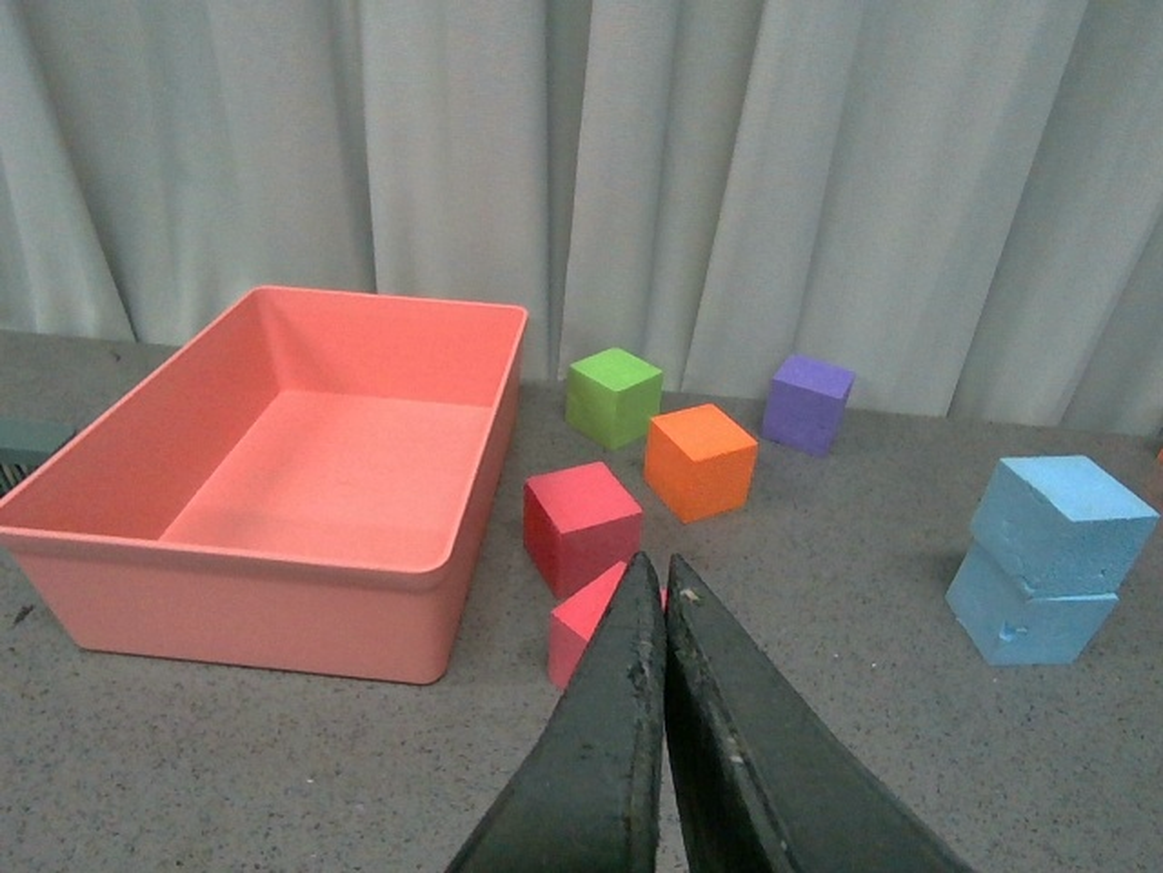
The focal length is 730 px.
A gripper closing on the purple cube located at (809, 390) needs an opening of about 6.3 cm.
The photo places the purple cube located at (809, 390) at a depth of 61.9 cm.
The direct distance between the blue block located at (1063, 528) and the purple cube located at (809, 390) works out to 25.5 cm.
